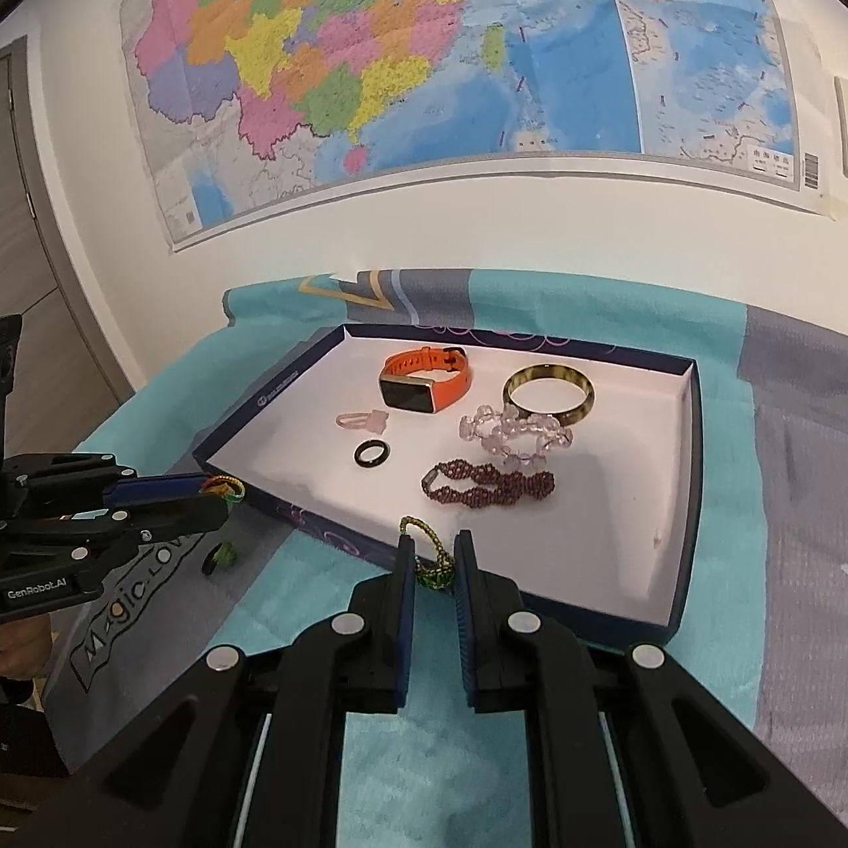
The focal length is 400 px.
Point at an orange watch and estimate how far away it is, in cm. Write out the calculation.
Position in the image: (404, 391)
Edge pixels: (379, 379), (471, 379)
Apparent span = 471 - 379 = 92 px
Physical span ≈ 6.3 cm
Depth = focal length * physical span / apparent span = 400 * 6.3 / 92 = 27.4 cm
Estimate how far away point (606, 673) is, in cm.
6.7
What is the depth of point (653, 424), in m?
0.227
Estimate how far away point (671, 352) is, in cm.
29.1
